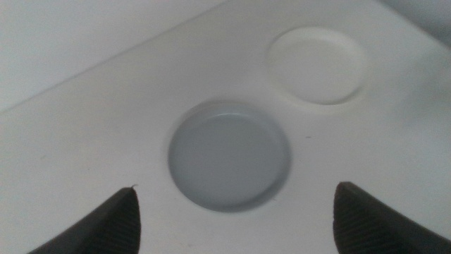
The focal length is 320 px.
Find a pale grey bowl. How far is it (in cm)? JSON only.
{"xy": [229, 155], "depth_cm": 50.1}
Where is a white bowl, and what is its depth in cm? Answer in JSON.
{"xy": [318, 65], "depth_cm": 60.7}
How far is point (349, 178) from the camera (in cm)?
48.6
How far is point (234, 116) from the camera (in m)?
0.542
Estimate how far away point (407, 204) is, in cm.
46.4
